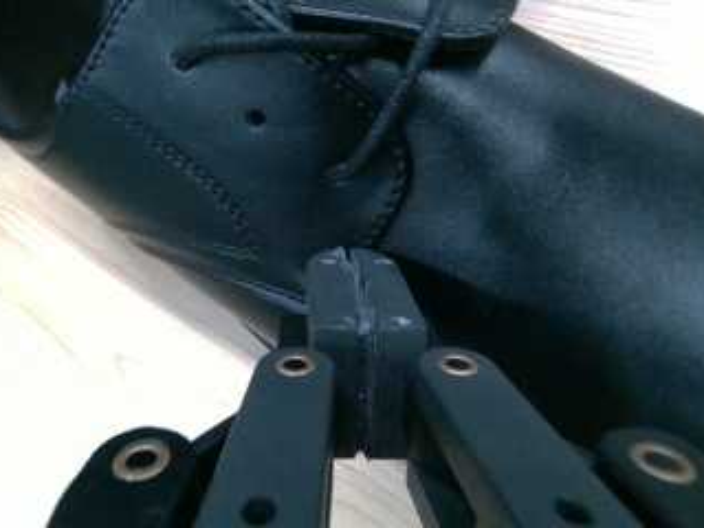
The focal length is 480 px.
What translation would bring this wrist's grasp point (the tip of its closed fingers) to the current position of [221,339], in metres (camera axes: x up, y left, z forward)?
(-0.021, 0.045, 0.055)

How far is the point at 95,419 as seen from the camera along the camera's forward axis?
0.17 metres

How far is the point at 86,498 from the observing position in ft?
0.16

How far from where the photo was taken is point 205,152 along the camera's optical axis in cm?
10.7

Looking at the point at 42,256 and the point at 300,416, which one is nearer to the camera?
the point at 300,416

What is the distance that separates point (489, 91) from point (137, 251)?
15.0 centimetres

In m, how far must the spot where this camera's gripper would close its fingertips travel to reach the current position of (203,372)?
0.08

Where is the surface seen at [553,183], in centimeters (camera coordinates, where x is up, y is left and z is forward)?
(1.5, -3.8, 9.5)

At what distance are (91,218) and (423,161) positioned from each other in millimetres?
164

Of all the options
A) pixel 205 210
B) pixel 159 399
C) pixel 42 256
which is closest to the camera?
pixel 205 210

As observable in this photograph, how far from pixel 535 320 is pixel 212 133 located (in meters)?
0.08

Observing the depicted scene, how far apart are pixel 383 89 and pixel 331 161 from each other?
21 mm

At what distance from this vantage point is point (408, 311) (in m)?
0.08

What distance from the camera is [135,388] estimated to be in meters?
0.17

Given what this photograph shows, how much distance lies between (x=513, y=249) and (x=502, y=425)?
0.143 feet

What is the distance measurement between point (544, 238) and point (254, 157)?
0.06 meters

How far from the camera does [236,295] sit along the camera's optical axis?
0.13 metres

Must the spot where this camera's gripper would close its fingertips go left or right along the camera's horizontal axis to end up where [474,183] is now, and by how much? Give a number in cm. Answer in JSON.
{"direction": "right", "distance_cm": 2.5}

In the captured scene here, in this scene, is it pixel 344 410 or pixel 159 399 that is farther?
pixel 159 399

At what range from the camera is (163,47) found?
0.10 meters

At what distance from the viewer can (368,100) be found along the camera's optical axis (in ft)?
0.31

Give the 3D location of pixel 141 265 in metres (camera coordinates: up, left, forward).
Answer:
(0.000, 0.085, 0.186)

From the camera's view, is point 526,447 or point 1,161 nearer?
point 526,447

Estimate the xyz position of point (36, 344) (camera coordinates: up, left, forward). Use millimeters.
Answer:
(-33, 129, 184)

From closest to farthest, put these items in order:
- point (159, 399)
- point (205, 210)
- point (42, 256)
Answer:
point (205, 210) < point (159, 399) < point (42, 256)

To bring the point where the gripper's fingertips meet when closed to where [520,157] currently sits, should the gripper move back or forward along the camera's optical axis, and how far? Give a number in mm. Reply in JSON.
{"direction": "back", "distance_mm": 17}

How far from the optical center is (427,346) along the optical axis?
0.276 ft
